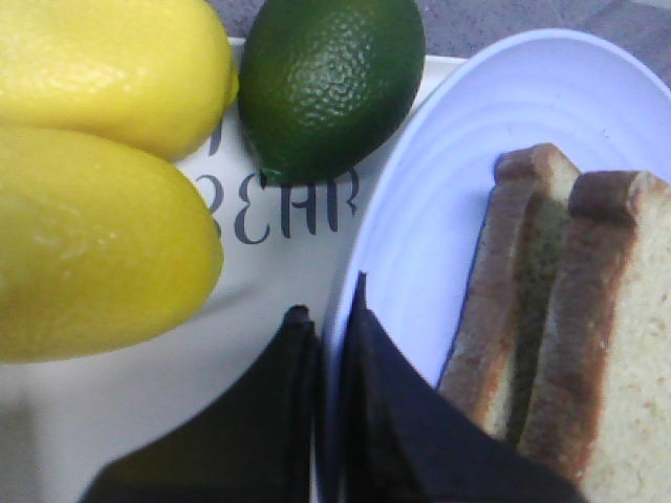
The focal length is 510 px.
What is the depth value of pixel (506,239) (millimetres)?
Roughly 167 mm from the viewpoint.
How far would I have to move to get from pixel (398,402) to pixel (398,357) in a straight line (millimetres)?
It comes to 16 mm.
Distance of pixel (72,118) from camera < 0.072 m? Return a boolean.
false
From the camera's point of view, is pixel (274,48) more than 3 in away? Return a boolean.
true
